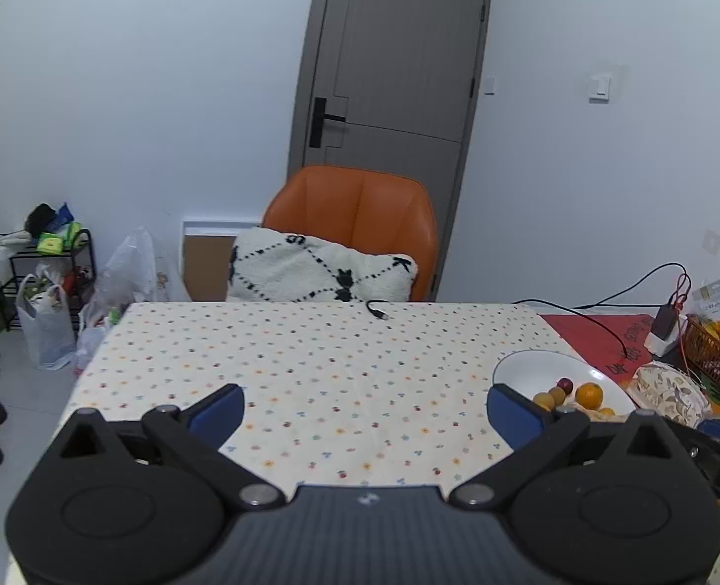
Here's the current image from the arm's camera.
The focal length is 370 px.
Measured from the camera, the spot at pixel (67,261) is one hundred thirty-six centimetres away.
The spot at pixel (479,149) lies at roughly one hundred sixty-nine centimetres from the camera.
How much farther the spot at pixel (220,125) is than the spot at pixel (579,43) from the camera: fifty-three centimetres.
